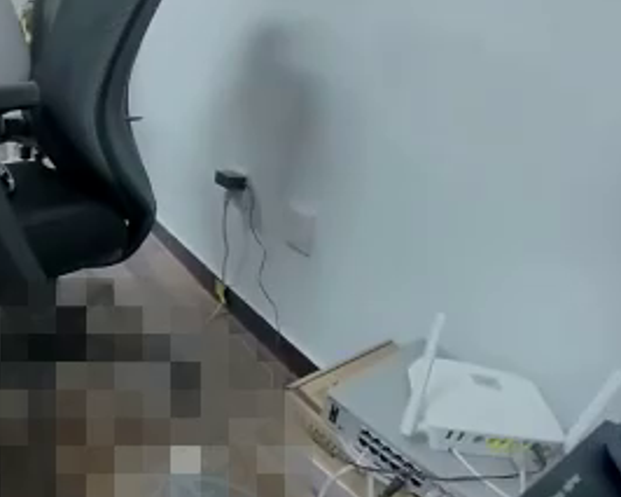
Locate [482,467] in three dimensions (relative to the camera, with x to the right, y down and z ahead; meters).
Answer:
(0.163, 0.213, 0.271)

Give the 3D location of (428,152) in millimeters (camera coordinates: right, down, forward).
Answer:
(176, -156, 544)

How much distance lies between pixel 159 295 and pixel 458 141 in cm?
103.8

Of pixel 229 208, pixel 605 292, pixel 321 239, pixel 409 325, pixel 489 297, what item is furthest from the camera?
pixel 229 208

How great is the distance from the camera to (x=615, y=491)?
19.9 centimetres

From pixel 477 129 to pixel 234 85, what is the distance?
26.97 inches

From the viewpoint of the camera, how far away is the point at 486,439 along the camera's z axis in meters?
0.282

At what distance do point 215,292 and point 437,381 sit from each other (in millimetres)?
949

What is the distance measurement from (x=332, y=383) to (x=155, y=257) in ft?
3.850

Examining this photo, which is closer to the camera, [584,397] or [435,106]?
[584,397]

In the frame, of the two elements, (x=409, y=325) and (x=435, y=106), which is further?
(x=409, y=325)

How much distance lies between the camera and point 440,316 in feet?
1.018

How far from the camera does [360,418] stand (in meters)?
0.330

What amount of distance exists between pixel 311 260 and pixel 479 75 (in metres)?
0.481

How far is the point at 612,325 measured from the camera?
339 millimetres

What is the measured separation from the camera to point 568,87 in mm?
374

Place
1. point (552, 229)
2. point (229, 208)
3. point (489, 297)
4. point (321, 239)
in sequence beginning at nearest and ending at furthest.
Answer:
point (552, 229) → point (489, 297) → point (321, 239) → point (229, 208)

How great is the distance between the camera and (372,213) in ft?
2.110

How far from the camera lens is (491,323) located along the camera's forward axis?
47.7 centimetres

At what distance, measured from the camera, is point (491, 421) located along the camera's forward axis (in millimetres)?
296

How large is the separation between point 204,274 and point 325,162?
2.242ft

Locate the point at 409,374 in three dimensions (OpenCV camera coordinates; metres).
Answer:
(0.117, 0.150, 0.394)

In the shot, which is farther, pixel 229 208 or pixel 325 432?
pixel 229 208
